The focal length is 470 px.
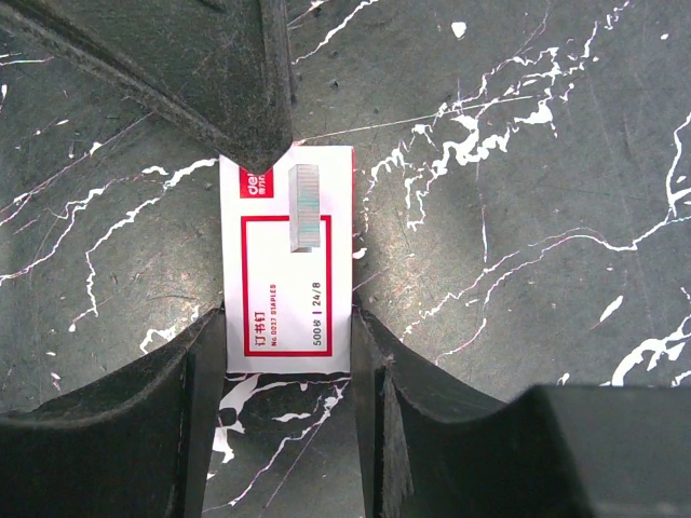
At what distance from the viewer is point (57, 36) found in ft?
0.244

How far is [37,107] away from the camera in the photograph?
0.139 meters

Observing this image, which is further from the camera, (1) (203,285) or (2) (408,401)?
(1) (203,285)

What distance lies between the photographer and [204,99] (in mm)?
91

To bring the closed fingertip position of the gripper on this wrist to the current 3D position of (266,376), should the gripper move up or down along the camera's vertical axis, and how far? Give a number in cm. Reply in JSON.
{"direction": "down", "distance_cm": 2.0}

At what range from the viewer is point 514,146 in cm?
15.1

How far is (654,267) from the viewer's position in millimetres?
159

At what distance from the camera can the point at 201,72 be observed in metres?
0.088

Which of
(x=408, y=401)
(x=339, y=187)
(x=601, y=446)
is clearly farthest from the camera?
(x=339, y=187)

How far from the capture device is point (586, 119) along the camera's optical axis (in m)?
0.152

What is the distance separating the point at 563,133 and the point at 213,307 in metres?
0.124

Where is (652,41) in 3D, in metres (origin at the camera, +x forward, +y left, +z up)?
(0.151, -0.094, 0.067)

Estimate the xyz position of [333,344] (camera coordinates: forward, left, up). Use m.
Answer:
(0.141, 0.004, -0.026)

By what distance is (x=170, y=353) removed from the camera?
0.100 m

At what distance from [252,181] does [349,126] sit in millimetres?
36

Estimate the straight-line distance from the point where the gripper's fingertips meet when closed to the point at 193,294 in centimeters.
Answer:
3.2

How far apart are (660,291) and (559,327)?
3.5 cm

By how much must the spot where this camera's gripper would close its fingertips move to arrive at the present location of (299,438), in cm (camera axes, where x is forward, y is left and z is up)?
(0.9, -0.3, -4.2)

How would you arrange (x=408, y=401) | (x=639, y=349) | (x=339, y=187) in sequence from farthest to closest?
(x=639, y=349), (x=339, y=187), (x=408, y=401)

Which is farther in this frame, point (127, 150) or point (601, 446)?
point (127, 150)

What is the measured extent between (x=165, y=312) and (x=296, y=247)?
0.163 ft

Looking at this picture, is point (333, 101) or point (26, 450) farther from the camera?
point (333, 101)

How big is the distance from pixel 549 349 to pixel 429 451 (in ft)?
0.402

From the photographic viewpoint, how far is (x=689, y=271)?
0.525ft

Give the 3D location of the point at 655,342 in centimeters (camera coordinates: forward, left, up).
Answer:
(16.2, -10.3, -2.8)

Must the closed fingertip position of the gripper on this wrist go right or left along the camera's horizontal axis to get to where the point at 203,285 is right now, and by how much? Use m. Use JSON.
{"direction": "left", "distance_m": 0.027}
